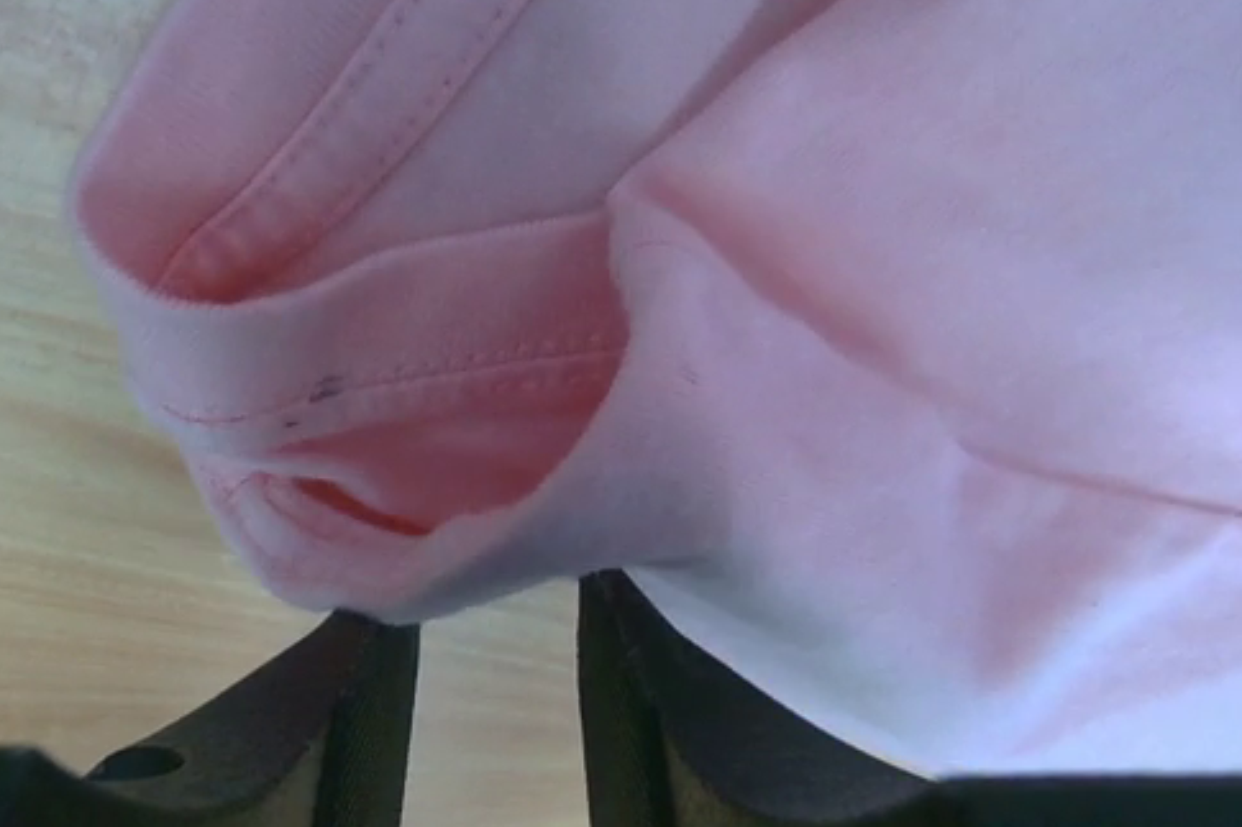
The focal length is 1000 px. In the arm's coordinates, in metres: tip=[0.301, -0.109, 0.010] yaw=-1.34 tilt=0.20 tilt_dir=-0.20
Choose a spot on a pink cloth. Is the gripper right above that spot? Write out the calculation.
Pink cloth: pixel (774, 216)
Where the gripper would land: (496, 577)
Gap right in the picture ≈ 0.030 m
Gap up in the picture ≈ 0.061 m
Picture right, in the arm's axes = (cos(yaw), sin(yaw)) = (cos(-1.34), sin(-1.34)) = (0.229, -0.973)
Picture up, in the arm's axes = (-sin(yaw), cos(yaw)) = (0.973, 0.229)
Move = gap right × picture right + gap up × picture up = 0.030 × (0.229, -0.973) + 0.061 × (0.973, 0.229) = (0.066, -0.015) m
Target = tip + move = (0.301, -0.109) + (0.066, -0.015) = (0.367, -0.124) m
Distance to move = √(0.066² + (-0.015)²) = 0.068 m
Lined up (within 0.02 m)? 0.068 ≥ 0.02, so no
